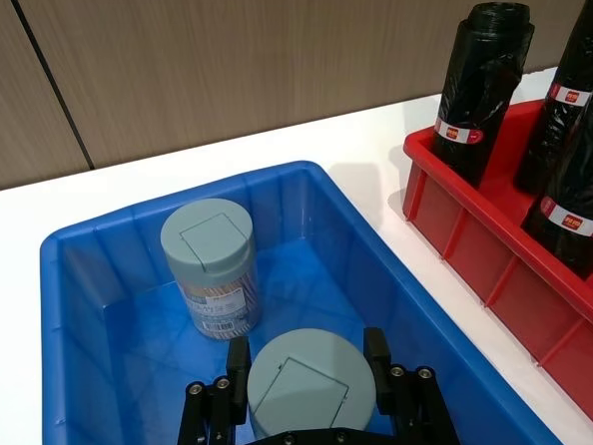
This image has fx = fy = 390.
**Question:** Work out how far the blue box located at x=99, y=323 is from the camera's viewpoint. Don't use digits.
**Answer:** ten inches

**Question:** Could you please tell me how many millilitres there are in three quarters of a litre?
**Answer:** 750 millilitres

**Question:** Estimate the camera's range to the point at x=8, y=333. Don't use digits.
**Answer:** ten inches

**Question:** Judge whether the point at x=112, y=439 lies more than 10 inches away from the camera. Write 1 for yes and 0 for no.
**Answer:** 0

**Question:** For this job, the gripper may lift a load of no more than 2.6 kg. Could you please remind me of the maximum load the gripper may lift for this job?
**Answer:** The maximum load is 2.6 kg.

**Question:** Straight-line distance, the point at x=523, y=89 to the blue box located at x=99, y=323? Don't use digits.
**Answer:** twenty-two inches

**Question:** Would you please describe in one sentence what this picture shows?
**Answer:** A black gripper is at a grey-lidded container over a blue bin holding another similar container, with a red bin of black plastic-wrapped rolls nearby on a white surface.

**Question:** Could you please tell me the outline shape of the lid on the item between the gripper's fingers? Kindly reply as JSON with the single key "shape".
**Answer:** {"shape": "round"}

